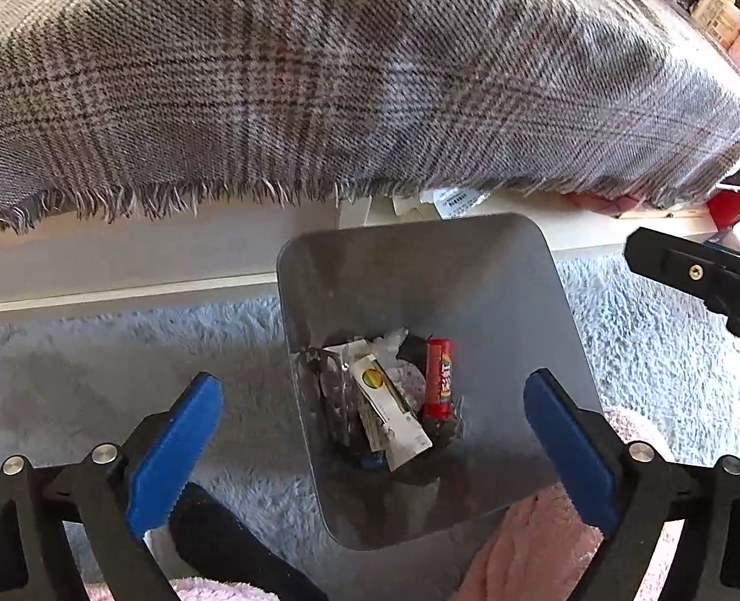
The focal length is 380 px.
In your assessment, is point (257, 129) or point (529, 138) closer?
point (257, 129)

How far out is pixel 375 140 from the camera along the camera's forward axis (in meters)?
0.203

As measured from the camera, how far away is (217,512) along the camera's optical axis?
13.22 inches

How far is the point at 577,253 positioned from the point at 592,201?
0.098 m

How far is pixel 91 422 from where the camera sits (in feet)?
1.171

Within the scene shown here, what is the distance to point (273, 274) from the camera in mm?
415

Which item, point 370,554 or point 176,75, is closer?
point 176,75

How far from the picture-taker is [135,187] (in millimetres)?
192

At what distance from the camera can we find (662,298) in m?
0.546

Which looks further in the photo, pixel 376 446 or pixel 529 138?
pixel 376 446

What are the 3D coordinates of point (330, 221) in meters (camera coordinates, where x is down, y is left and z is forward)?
(-0.069, 0.035, 0.327)

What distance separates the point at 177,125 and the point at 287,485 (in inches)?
14.46

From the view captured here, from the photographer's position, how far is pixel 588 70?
0.530 ft

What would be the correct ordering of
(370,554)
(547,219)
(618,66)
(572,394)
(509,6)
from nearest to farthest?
(509,6) < (618,66) < (572,394) < (370,554) < (547,219)

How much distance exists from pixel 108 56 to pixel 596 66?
0.256 meters

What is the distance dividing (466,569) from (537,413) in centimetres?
39.0

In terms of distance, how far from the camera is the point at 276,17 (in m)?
0.118

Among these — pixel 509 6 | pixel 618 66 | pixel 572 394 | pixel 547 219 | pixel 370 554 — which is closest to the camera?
pixel 509 6

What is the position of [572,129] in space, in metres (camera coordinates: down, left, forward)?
(-0.117, -0.143, 0.216)

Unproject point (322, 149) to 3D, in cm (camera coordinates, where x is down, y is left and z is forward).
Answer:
(-8.6, 2.8, 20.3)

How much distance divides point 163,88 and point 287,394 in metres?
0.346

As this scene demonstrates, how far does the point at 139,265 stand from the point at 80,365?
180mm

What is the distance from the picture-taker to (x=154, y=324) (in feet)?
1.347
